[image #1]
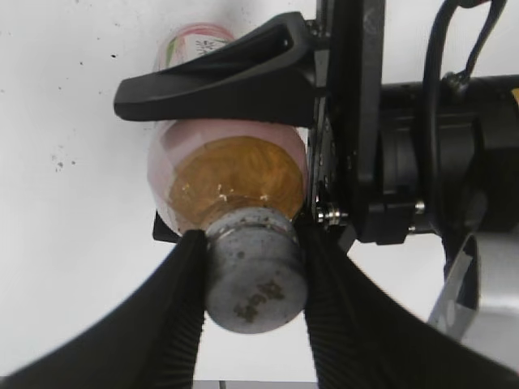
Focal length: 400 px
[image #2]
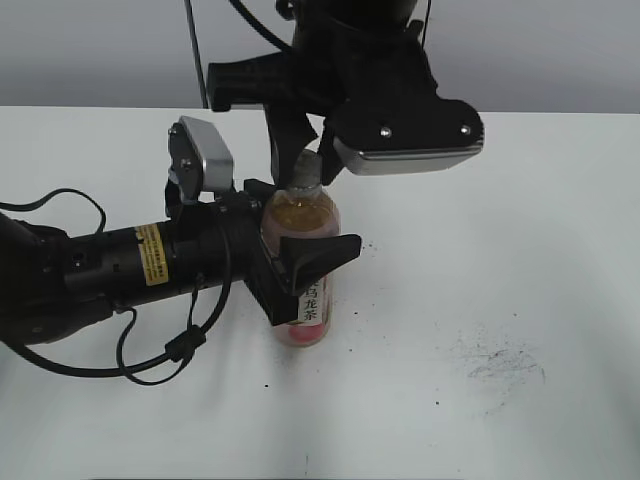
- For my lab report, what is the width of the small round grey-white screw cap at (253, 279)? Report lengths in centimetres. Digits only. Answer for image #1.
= 2.5
